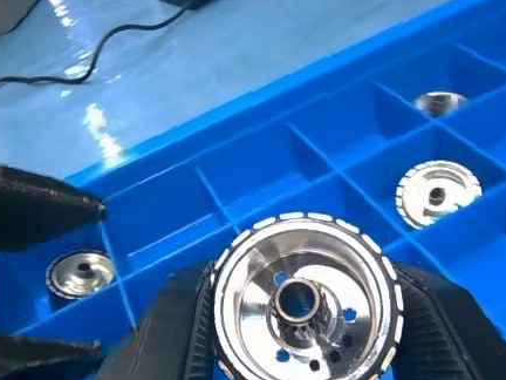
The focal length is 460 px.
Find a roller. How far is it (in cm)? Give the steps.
Position in the image: (303, 310)
Endpoints: (215, 320), (401, 303)
Size in pixels = sqrt((401 - 215)**2 + (320 - 303)**2) = 187 px
Actual size ~ 3.5 cm
Distance = focal length * actual size / size in pixels = 460 * 3.5 / 187 = 8.6 cm
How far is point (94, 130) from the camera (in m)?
0.361
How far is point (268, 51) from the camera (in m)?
0.383
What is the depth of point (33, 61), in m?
0.464
